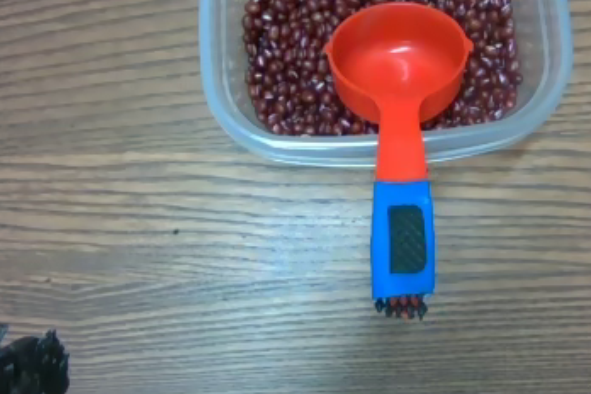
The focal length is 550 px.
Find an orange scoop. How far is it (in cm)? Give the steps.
Position in the image: (398, 50)
Edges: (331, 66), (444, 108)
Size in pixels = sqrt((444 - 331)^2 + (108 - 66)^2) = 121 px
Actual size: about 5.7 cm
Depth = focal length * actual size / size in pixels = 550 * 5.7 / 121 = 25.9 cm
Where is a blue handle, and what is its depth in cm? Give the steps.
Position in the image: (401, 243)
Edges: (402, 184), (402, 294)
Size in pixels = 294 - 184 = 110 px
Actual size: about 4.2 cm
Depth = focal length * actual size / size in pixels = 550 * 4.2 / 110 = 21.0 cm
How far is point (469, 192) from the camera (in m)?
0.296
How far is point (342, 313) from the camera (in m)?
0.291
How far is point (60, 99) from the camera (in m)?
0.319
